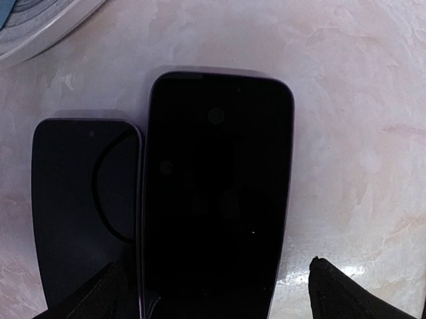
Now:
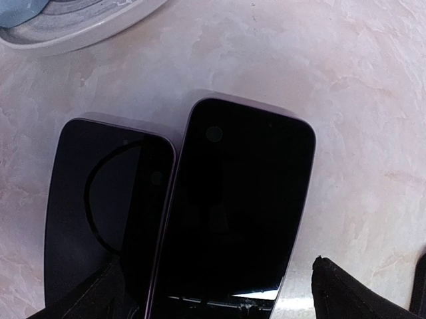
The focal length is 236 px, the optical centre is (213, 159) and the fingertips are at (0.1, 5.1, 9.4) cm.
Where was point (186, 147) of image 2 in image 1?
[151, 128]
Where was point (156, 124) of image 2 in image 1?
[122, 110]
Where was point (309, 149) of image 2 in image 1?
[287, 110]
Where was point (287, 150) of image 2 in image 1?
[261, 115]
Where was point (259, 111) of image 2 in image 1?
[225, 77]
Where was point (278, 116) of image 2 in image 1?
[247, 79]
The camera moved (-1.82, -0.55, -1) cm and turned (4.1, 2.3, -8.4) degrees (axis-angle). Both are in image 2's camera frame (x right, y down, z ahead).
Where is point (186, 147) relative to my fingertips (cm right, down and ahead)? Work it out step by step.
In image 1: (151, 128)
Lens distortion: small
Without the rotation = (151, 128) rotated by (-4.1, -2.3, 8.4) degrees = (145, 135)
Disparity in x = 145 - 186 = -41 px
Pixels from centre = 145 - 213 = -68 px
Depth = (focal length * move right - pixels from centre * move ahead) / disparity = (236 * (-1.82) - (-68) * (-1)) / (-41) = (-429.52 - 68) / (-41) = -497.52 / (-41) = 12.1 cm
Right of the camera = (x - centre x) * depth / focal length = (186 - 213) * 12.1 / 236 = -1.4 cm
Down from the camera = (y - centre y) * depth / focal length = (147 - 159) * 12.1 / 236 = -0.6 cm
From the fingertips = (right, down, depth) - fingertips = (-1.4, -0.6, 12.1) - (0.1, 5.1, 9.4) = (-1.5, -5.7, 2.7) cm
Between the fingers? no
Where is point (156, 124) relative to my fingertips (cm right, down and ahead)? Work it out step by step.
In image 1: (122, 110)
Lens distortion: too large to triangulate
Estimated depth ~ 12.9 cm
Right of the camera = (x - centre x) * depth / focal length = (156 - 213) * 12.9 / 236 = -3.1 cm
Down from the camera = (y - centre y) * depth / focal length = (124 - 159) * 12.9 / 236 = -1.9 cm
From the fingertips = (right, down, depth) - fingertips = (-3.1, -1.9, 12.9) - (0.1, 5.1, 9.4) = (-3.2, -7.0, 3.5) cm
Between the fingers? no
